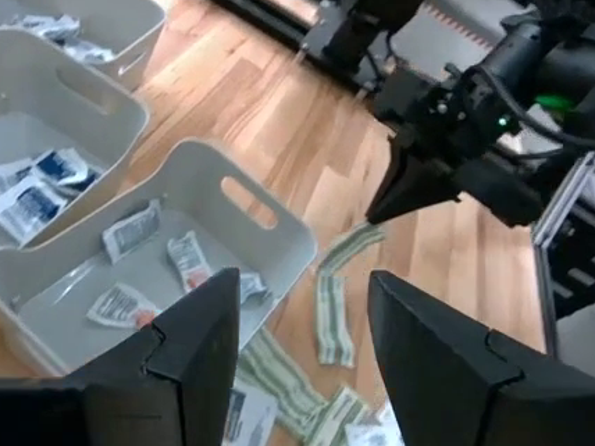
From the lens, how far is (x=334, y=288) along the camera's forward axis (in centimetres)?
43.6

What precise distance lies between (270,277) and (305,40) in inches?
16.69

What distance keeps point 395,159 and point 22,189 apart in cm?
31.1

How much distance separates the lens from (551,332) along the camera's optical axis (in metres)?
0.545

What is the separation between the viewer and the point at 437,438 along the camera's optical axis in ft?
0.248

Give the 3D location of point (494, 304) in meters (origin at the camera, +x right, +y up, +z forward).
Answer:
(0.224, -0.094, 0.531)

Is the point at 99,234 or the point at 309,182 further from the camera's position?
the point at 309,182

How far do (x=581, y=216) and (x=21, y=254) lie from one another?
2.511 feet

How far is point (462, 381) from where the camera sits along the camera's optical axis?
68mm

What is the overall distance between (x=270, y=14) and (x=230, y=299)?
2.275 feet

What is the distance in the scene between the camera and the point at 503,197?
13.07 inches

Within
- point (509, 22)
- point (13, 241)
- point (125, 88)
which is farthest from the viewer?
point (125, 88)

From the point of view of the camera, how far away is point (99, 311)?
0.313 m

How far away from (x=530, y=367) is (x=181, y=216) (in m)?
0.357

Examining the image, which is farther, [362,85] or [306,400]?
[362,85]

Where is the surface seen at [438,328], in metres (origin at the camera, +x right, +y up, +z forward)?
(0.023, -0.018, 0.077)

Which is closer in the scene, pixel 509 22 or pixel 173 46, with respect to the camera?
pixel 509 22

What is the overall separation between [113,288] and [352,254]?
0.793ft

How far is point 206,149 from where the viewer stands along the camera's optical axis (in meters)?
0.354

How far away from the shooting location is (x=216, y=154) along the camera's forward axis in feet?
1.167

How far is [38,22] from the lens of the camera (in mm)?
450

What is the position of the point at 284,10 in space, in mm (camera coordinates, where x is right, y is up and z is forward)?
(-22, 338, 709)

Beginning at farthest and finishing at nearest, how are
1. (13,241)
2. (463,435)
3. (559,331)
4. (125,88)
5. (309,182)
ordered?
1. (559,331)
2. (309,182)
3. (125,88)
4. (13,241)
5. (463,435)
